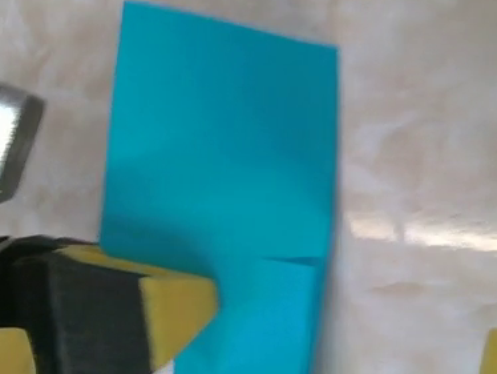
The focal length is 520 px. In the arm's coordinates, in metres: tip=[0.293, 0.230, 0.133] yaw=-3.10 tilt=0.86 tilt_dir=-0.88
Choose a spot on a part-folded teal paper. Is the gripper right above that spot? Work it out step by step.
Part-folded teal paper: pixel (223, 140)
Going straight down, the gripper lands at: (450, 305)
Gap right in the picture ≈ -0.077 m
Gap up in the picture ≈ 0.067 m
Picture right, in the arm's axes = (cos(yaw), sin(yaw)) = (cos(-3.10), sin(-3.10)) = (-0.999, -0.042)
Picture up, in the arm's axes = (-sin(yaw), cos(yaw)) = (0.042, -0.999)
Move = gap right * picture right + gap up * picture up = -0.077 * (-0.999, -0.042) + 0.067 * (0.042, -0.999) = (0.080, -0.064) m
Target = tip + move = (0.293, 0.230) + (0.080, -0.064) = (0.373, 0.166) m
Length of the move = sqrt(0.080^2 + (-0.064)^2) = 0.102 m
Lined up (within 0.02 m)? 0.102 >= 0.02, so no
